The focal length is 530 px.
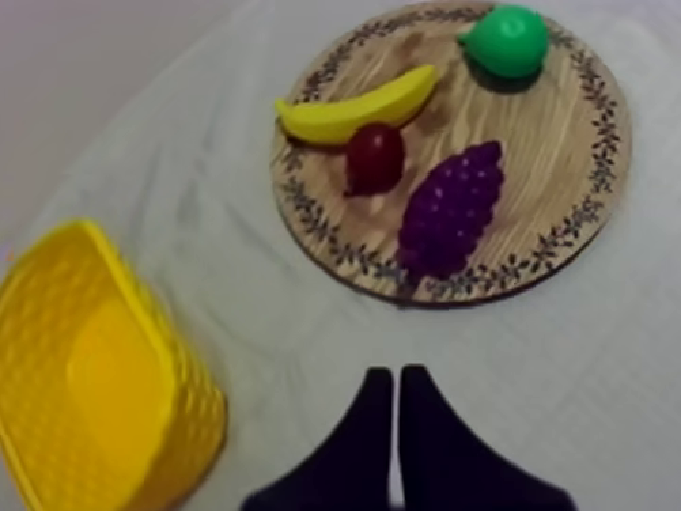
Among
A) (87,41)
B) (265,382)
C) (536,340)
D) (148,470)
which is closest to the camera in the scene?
(148,470)

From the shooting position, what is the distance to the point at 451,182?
37.4cm

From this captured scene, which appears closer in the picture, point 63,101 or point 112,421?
point 112,421

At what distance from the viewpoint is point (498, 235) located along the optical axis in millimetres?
402

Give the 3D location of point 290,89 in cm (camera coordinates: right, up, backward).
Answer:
(-5.5, 17.7, -54.1)

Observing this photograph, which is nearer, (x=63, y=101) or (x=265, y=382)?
(x=265, y=382)

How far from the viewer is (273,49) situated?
57.6 cm

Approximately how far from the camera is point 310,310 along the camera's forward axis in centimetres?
43.6

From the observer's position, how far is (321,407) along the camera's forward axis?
1.316ft

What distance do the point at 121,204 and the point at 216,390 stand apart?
28.4 centimetres

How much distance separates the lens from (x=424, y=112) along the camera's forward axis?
0.472 meters

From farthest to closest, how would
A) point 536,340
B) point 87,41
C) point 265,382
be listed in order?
point 87,41
point 265,382
point 536,340

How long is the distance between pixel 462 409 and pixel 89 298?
0.357m

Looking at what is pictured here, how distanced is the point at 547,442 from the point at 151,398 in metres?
0.332

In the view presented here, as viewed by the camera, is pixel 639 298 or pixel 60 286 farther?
pixel 60 286

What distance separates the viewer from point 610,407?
328 mm

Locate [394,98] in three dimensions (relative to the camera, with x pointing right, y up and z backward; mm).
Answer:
(47, 138, -448)

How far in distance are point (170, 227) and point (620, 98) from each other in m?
0.452

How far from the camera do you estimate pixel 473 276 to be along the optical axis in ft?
1.283

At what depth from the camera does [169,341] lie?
1.097ft

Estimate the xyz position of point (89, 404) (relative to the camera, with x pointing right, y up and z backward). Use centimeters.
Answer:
(-24.7, -14.3, -45.5)

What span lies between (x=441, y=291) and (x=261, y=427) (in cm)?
18.2

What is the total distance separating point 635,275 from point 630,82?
192 millimetres
